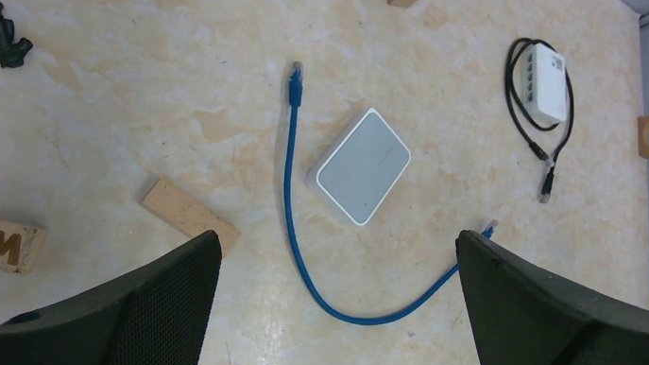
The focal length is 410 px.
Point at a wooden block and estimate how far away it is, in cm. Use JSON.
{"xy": [8, 245], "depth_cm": 24.1}
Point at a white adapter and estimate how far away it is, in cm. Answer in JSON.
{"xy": [545, 64], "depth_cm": 57.7}
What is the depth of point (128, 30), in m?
0.318
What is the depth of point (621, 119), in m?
0.721
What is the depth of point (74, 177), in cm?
28.8
